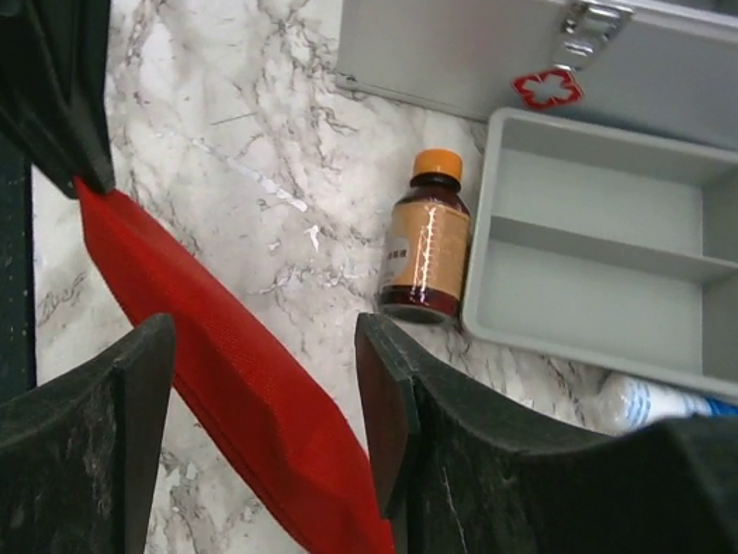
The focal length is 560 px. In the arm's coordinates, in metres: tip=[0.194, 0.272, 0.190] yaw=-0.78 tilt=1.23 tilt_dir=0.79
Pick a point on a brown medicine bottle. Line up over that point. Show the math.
Brown medicine bottle: at (428, 245)
Going straight down, the gripper lands at: (267, 338)
Gap right in the picture ~ 0.082 m
Gap up in the picture ~ 0.071 m
Picture right, in the arm's axes = (cos(yaw), sin(yaw)) = (cos(-0.78), sin(-0.78)) = (0.711, -0.703)
Picture up, in the arm's axes = (-sin(yaw), cos(yaw)) = (0.703, 0.711)
Move = gap right * picture right + gap up * picture up = 0.082 * (0.711, -0.703) + 0.071 * (0.703, 0.711) = (0.108, -0.007) m
Target = tip + move = (0.194, 0.272) + (0.108, -0.007) = (0.302, 0.265) m
Distance to move = sqrt(0.108**2 + (-0.007)**2) = 0.108 m
Lined up before moving (within 0.02 m)? 0.108 >= 0.02, so no
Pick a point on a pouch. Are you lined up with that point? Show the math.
Pouch: at (248, 394)
Going straight down, the gripper lands at: (267, 338)
Gap right in the picture ~ -0.006 m
Gap up in the picture ~ -0.017 m
Picture right, in the arm's axes = (cos(yaw), sin(yaw)) = (cos(-0.78), sin(-0.78)) = (0.711, -0.703)
Picture up, in the arm's axes = (-sin(yaw), cos(yaw)) = (0.703, 0.711)
Move = gap right * picture right + gap up * picture up = -0.006 * (0.711, -0.703) + (-0.017) * (0.703, 0.711) = (-0.016, -0.008) m
Target = tip + move = (0.194, 0.272) + (-0.016, -0.008) = (0.178, 0.264) m
Distance to move = sqrt((-0.016)**2 + (-0.008)**2) = 0.018 m
Lined up (within 0.02 m)? 0.018 < 0.02, so yes
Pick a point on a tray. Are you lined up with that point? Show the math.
Tray: at (598, 267)
Going straight down, the gripper lands at: (267, 338)
Gap right in the picture ~ 0.196 m
Gap up in the picture ~ 0.070 m
Picture right, in the arm's axes = (cos(yaw), sin(yaw)) = (cos(-0.78), sin(-0.78)) = (0.711, -0.703)
Picture up, in the arm's axes = (-sin(yaw), cos(yaw)) = (0.703, 0.711)
Move = gap right * picture right + gap up * picture up = 0.196 * (0.711, -0.703) + 0.070 * (0.703, 0.711) = (0.189, -0.088) m
Target = tip + move = (0.194, 0.272) + (0.189, -0.088) = (0.383, 0.184) m
Distance to move = sqrt(0.189**2 + (-0.088)**2) = 0.208 m
Lined up (within 0.02 m)? 0.208 >= 0.02, so no
